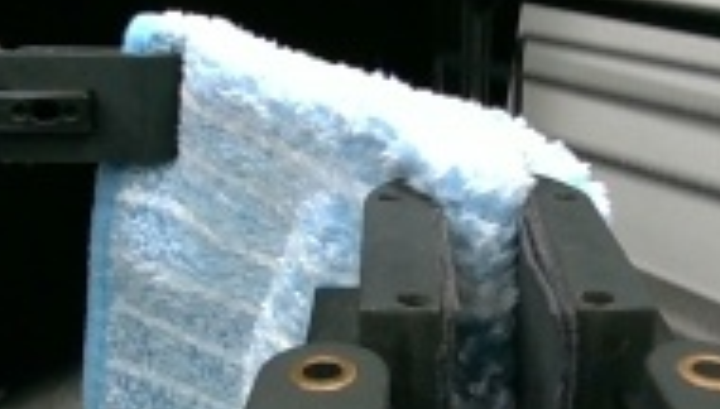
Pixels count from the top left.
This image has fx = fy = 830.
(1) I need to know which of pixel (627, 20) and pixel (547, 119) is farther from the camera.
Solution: pixel (547, 119)
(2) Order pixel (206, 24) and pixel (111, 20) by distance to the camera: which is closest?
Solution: pixel (206, 24)
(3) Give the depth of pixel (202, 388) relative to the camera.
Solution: 0.18 m
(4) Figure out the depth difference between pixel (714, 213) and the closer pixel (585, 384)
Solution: 1.46 m
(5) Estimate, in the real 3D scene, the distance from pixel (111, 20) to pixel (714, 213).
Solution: 1.13 m
